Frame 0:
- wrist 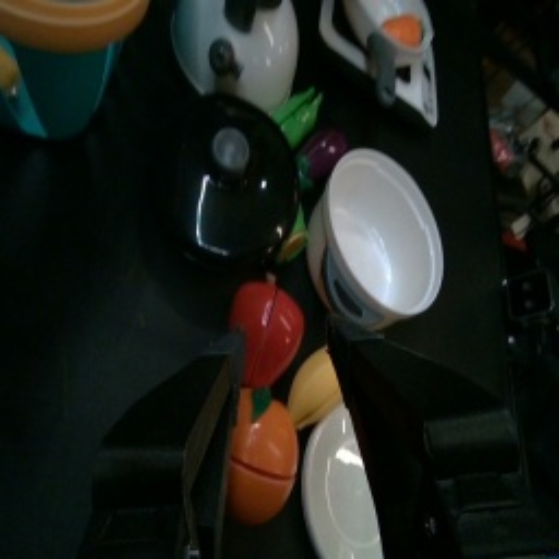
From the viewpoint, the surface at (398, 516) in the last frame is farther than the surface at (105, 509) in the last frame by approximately 3 cm.
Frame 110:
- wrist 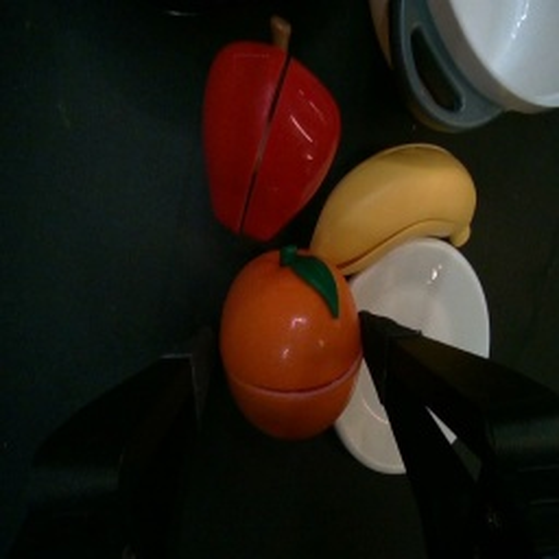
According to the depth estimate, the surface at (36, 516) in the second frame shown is 7 cm from the camera.
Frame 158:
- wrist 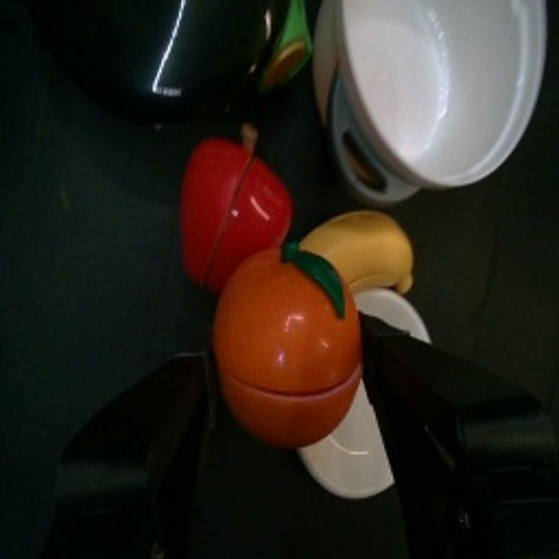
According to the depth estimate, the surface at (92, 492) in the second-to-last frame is 7 cm from the camera.
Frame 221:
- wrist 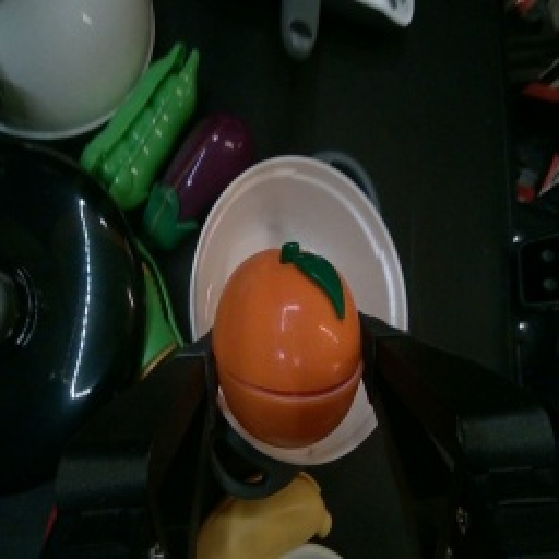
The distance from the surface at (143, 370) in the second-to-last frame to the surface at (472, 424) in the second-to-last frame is 18 cm.
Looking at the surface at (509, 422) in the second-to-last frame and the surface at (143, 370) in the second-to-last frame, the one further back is the surface at (143, 370) in the second-to-last frame.
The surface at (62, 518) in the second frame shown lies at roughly 7 cm from the camera.
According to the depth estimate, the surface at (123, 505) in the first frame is 7 cm from the camera.
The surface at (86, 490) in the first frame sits 21 cm from the camera.
